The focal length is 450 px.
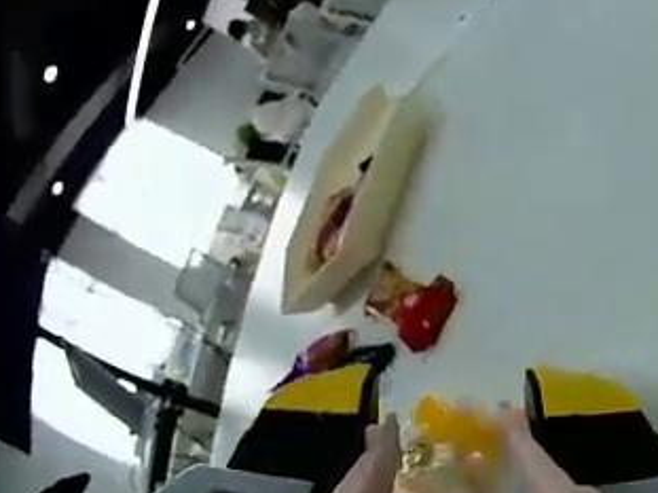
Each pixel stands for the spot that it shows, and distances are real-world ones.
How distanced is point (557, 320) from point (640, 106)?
81 millimetres

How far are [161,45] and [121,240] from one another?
2.672 metres

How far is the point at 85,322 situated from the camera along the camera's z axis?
4443 mm

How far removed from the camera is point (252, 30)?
4157 millimetres

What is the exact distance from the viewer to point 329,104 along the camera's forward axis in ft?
3.117

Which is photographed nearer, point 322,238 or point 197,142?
point 322,238

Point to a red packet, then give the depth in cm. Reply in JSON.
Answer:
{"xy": [422, 309], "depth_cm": 20.1}

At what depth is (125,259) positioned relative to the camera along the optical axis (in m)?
4.952

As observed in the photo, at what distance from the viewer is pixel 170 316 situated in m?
4.888

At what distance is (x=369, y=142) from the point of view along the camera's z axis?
16.76 inches

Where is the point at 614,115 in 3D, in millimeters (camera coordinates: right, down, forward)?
(103, -46, 134)

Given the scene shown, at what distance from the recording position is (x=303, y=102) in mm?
3379

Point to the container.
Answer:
[345,193]

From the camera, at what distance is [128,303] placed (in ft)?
15.577

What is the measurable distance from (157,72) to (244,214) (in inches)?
114.19

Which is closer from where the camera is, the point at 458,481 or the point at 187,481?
the point at 187,481

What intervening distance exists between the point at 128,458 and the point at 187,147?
12.871 ft

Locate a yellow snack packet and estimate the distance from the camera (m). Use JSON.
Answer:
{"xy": [443, 485], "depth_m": 0.134}

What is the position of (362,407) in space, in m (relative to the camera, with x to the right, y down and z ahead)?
(0.005, 0.034, 0.091)

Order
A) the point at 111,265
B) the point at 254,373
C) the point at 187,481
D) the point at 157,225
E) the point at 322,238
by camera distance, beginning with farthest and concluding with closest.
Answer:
the point at 157,225
the point at 111,265
the point at 254,373
the point at 322,238
the point at 187,481
